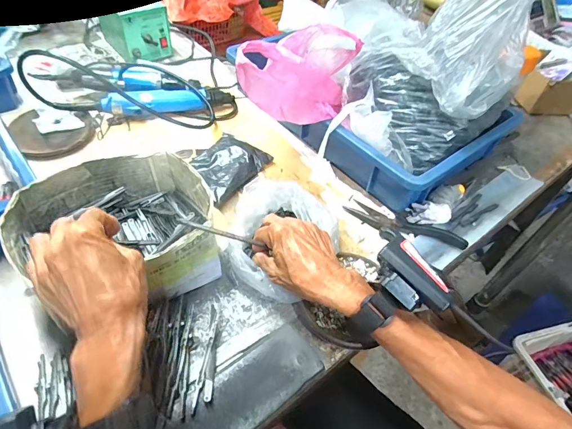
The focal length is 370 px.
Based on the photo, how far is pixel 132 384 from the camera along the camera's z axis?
0.23m

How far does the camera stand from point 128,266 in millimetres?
262

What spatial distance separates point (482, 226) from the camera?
19.76 inches

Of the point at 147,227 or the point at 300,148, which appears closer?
the point at 147,227

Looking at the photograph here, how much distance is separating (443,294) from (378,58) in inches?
14.00

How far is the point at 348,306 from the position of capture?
0.32 metres

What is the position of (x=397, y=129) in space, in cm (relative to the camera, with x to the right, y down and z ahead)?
(15.7, -11.9, 51.5)

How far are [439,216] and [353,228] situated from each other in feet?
0.38

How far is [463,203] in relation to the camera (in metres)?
0.53

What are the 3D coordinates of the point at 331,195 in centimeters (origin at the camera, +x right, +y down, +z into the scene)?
(6.5, -2.7, 52.7)

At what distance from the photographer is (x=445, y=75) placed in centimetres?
44.7

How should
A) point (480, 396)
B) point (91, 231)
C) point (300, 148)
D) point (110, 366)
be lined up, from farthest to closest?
point (300, 148) → point (480, 396) → point (91, 231) → point (110, 366)

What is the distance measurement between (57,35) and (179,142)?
47.1 cm

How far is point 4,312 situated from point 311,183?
1.281 feet

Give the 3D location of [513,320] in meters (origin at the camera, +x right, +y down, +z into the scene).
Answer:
(0.673, 0.313, 1.085)

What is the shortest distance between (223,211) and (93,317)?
26.7cm

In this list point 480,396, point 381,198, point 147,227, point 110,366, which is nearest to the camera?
point 110,366

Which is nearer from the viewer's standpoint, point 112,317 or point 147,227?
point 112,317

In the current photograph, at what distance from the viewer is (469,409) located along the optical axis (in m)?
0.29

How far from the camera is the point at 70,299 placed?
0.24 metres

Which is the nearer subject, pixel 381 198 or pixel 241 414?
pixel 241 414

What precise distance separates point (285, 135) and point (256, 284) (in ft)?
1.01

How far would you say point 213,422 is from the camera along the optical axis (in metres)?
0.31
